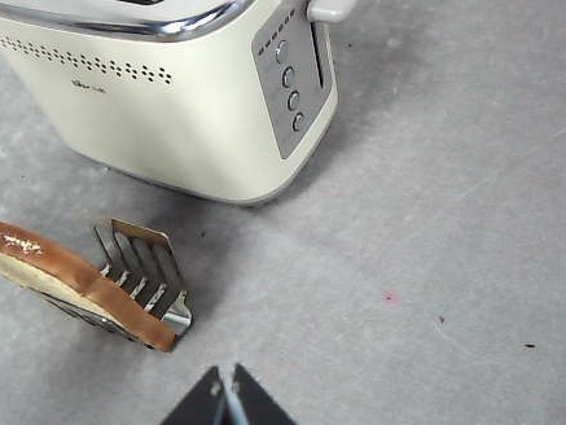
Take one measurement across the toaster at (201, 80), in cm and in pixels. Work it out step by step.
True size ~ 24.5 cm
Edge pixels: (22, 80), (336, 80)
Size in pixels = 336 - 22 = 314 px
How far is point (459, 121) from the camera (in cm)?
46.5
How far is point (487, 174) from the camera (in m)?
0.432
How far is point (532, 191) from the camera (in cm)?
41.4
